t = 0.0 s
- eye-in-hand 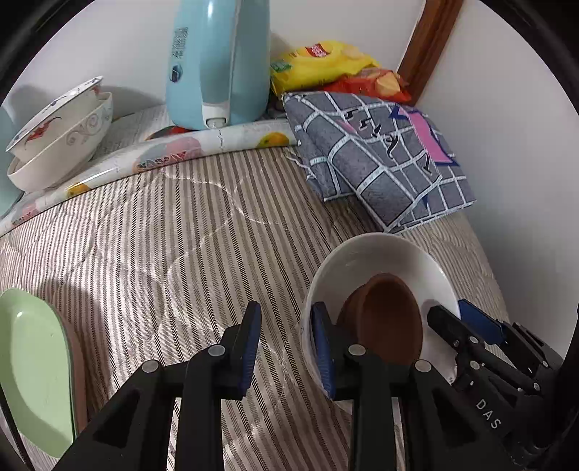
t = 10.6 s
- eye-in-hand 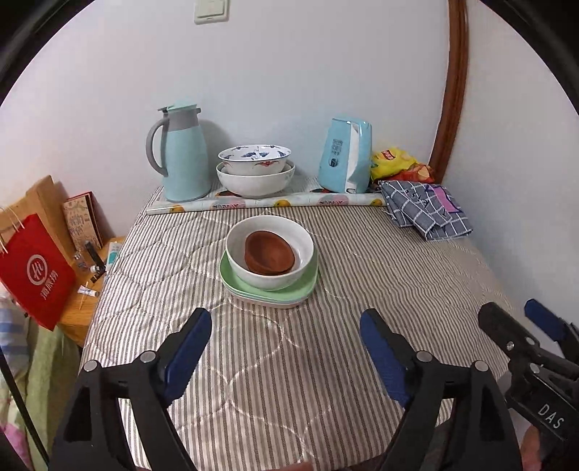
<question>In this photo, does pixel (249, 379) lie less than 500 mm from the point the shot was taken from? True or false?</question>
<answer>true</answer>
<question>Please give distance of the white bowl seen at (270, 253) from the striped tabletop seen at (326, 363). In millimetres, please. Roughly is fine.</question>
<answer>166 mm</answer>
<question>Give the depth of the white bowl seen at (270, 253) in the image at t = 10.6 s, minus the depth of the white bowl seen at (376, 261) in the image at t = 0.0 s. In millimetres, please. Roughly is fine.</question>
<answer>159 mm</answer>
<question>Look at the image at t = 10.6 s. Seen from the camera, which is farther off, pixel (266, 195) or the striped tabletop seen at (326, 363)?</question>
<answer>pixel (266, 195)</answer>
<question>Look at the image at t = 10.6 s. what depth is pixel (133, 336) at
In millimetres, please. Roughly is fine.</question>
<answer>254 mm</answer>
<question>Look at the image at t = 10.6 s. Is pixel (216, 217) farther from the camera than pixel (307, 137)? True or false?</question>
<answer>false</answer>
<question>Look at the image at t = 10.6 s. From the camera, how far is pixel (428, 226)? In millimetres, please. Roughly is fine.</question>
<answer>419 mm</answer>
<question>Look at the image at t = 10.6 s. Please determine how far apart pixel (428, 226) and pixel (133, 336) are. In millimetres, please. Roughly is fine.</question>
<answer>594 mm</answer>
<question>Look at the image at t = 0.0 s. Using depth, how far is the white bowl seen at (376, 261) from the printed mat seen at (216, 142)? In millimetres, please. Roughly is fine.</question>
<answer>197 mm</answer>
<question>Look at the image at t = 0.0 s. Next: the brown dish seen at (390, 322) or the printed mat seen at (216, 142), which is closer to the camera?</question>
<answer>the brown dish</answer>
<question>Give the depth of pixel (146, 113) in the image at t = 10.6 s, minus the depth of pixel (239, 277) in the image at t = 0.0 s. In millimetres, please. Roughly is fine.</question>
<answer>273 mm</answer>
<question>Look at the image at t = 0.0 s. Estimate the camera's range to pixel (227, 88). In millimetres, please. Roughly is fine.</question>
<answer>172 mm</answer>
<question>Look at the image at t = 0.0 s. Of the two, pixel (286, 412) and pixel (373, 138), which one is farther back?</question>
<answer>pixel (373, 138)</answer>
